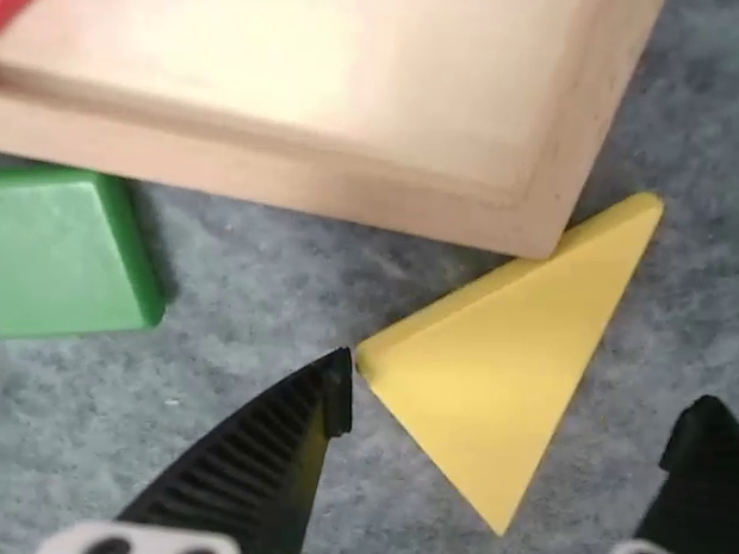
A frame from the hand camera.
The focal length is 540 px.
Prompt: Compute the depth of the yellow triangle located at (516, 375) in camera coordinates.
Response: About 114 mm from the camera.

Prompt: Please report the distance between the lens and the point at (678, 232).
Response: 107 mm or so.

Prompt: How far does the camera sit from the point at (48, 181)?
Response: It's 97 mm away.

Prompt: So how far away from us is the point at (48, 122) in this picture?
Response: 93 mm, roughly.

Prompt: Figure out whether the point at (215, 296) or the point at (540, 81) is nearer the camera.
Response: The closer one is the point at (540, 81).

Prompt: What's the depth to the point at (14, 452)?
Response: About 146 mm from the camera.

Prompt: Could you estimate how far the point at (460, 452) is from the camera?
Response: It's roughly 126 mm from the lens.

